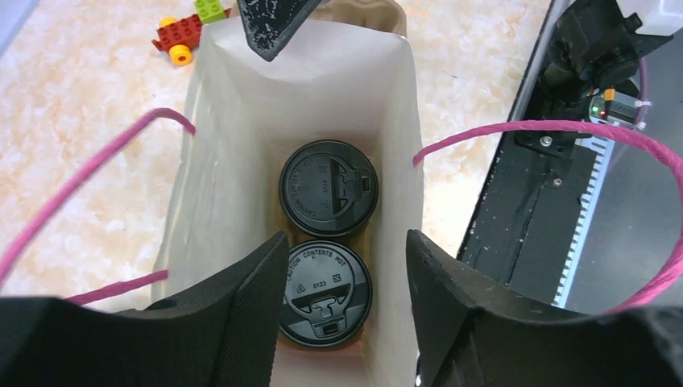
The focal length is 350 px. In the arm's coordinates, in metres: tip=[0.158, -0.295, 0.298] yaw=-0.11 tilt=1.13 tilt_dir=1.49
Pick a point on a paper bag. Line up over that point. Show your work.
Paper bag: at (333, 92)
Going straight down, the gripper lands at: (356, 261)
Gap right in the picture: about -0.013 m
Gap up in the picture: about 0.109 m
Picture right, in the arm's axes = (cos(yaw), sin(yaw)) = (cos(-0.11), sin(-0.11)) = (0.994, -0.110)
Picture up, in the arm's axes = (-sin(yaw), cos(yaw)) = (0.110, 0.994)
Move = gap right * picture right + gap up * picture up = -0.013 * (0.994, -0.110) + 0.109 * (0.110, 0.994) = (-0.001, 0.110) m
New position = tip + move = (0.158, -0.295) + (-0.001, 0.110) = (0.157, -0.185) m
Length of the move = sqrt((-0.001)^2 + 0.110^2) = 0.110 m
Lined up to begin with (within 0.02 m)? 0.110 >= 0.02, so no
